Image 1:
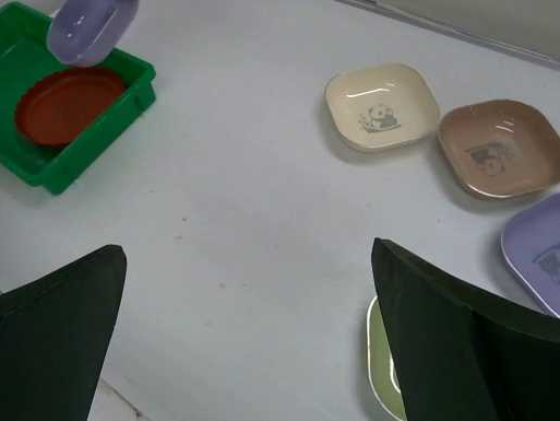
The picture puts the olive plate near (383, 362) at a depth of 18.2 inches.
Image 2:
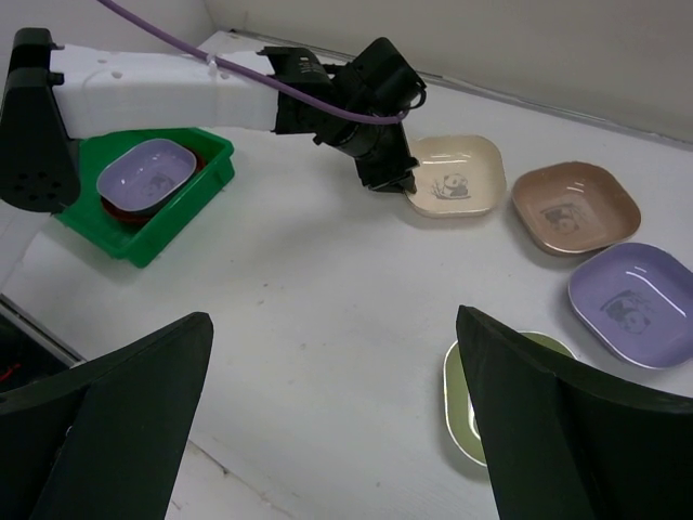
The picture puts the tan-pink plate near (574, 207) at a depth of 23.3 inches.
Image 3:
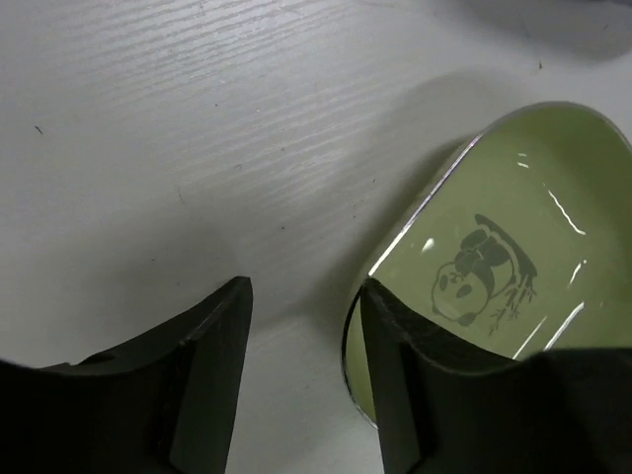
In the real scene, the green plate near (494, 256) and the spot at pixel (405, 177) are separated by 2.1 inches, point to point.
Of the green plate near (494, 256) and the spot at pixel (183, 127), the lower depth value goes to the spot at pixel (183, 127).
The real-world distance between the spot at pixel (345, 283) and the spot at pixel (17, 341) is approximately 4.7 inches.
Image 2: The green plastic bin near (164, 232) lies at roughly 24.6 inches from the camera.
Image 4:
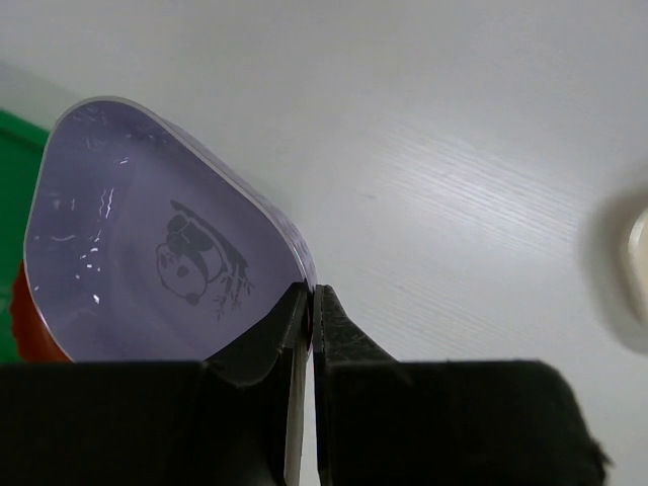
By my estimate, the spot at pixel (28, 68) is 12.9 inches from the camera.
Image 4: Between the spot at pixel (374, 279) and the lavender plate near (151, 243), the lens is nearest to the lavender plate near (151, 243).
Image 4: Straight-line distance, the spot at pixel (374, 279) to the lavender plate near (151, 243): 7.8 inches.
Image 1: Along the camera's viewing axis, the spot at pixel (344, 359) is 18.6 inches out.
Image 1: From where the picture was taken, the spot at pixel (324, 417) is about 17.6 inches away.
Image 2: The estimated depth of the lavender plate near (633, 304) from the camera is 20.0 inches.
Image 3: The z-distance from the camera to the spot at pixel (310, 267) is 6.1 inches.
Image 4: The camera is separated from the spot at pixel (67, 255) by 7.3 inches.
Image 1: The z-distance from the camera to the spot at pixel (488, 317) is 3.2 inches.
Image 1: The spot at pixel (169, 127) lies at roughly 25.5 inches from the camera.
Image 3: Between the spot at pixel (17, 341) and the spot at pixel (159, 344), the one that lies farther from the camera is the spot at pixel (17, 341).
